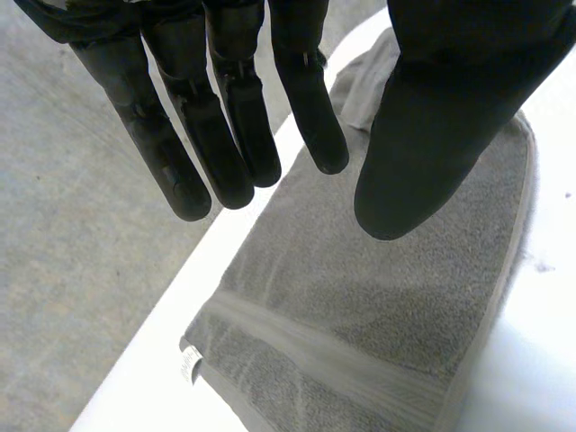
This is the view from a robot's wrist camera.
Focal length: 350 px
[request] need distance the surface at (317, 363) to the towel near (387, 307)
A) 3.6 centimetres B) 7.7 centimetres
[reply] B)
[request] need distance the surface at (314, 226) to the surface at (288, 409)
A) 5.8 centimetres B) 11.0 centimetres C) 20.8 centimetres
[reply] C)
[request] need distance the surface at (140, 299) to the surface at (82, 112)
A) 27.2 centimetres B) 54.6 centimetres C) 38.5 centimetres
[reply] C)
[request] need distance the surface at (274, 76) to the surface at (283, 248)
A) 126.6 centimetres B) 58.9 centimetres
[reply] B)
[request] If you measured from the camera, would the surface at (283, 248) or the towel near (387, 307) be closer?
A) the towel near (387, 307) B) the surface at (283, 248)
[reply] A)
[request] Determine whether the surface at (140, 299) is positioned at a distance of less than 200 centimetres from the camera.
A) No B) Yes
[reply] B)
